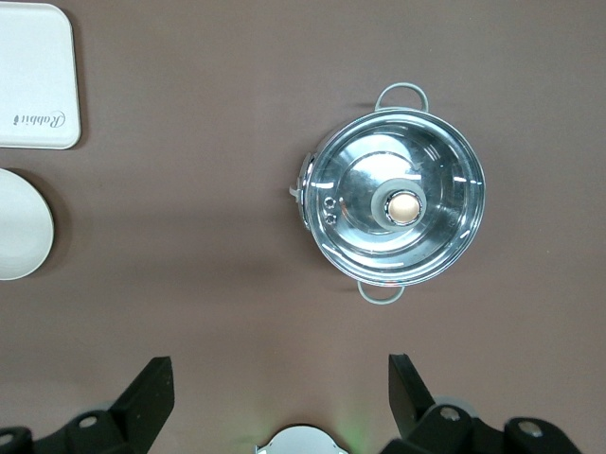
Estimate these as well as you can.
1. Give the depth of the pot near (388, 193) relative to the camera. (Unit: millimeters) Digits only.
454
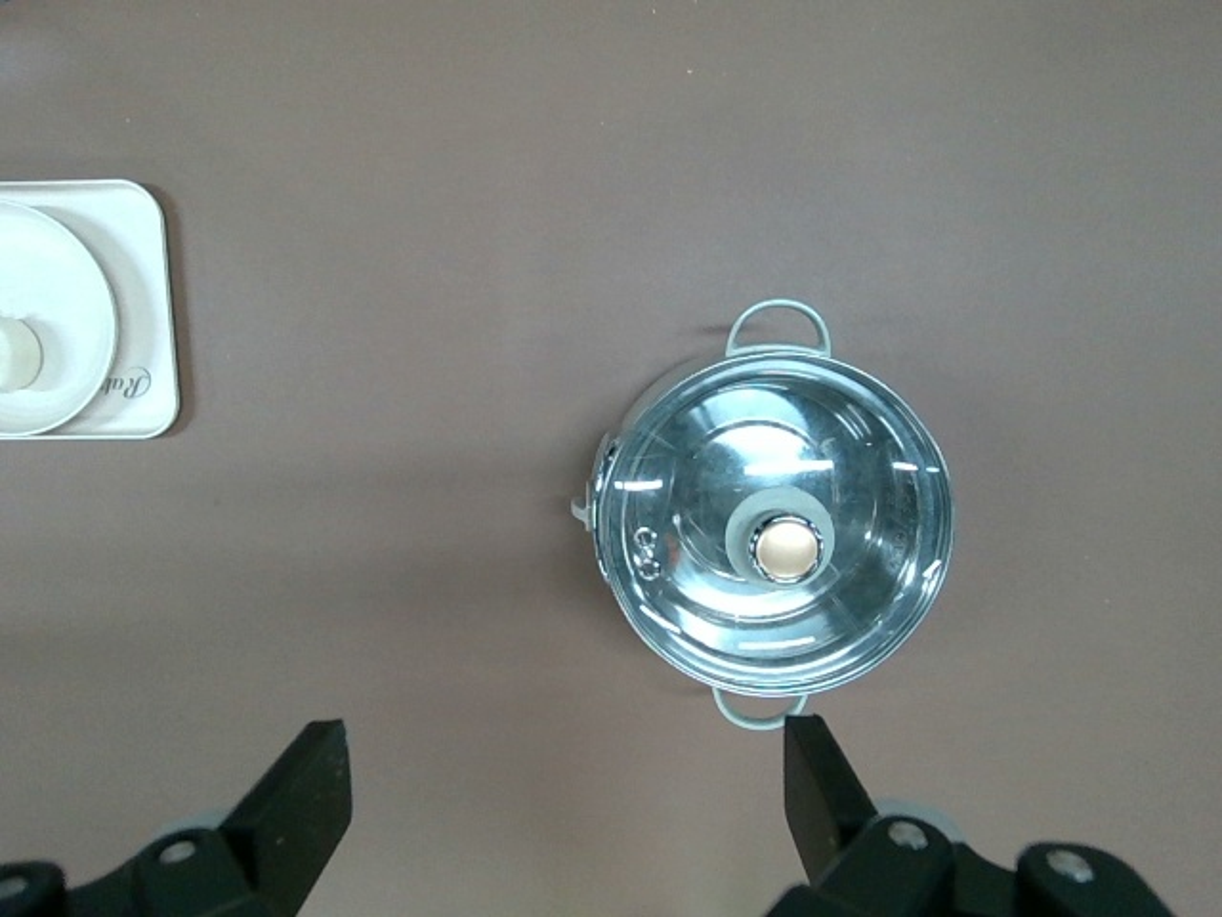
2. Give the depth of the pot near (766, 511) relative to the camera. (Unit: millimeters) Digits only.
468
